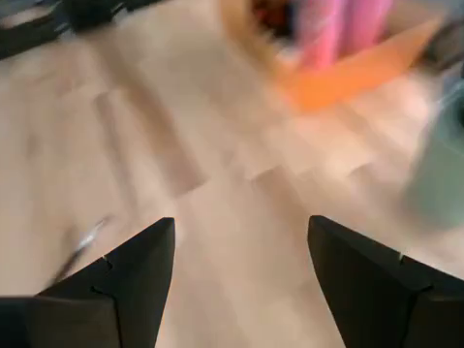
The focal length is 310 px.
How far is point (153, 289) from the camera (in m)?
0.079
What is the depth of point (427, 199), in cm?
26.9
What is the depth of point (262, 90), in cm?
41.8
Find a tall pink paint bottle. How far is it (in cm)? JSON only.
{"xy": [325, 34], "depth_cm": 37.3}
